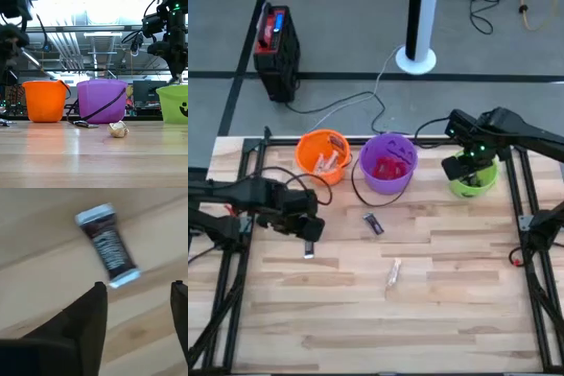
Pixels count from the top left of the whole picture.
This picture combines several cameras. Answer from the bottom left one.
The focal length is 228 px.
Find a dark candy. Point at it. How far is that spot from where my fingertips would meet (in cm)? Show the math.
Where the fingertips would meet: at (140, 291), depth ≈ 11.0 cm
Dark candy: at (106, 246), depth ≈ 19.6 cm
Forward = object depth - fingertip depth = 19.6 - 11.0 = 8.6 cm
Right of the fingertips ≈ -2.1 cm
Down from the fingertips ≈ -2.4 cm
Straight-line distance = √(forward² + right² + down²) = √(8.6² + (-2.1)² + (-2.4)²) = 9.2 cm
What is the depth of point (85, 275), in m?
0.216
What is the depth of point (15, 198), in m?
0.182
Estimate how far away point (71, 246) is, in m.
0.205
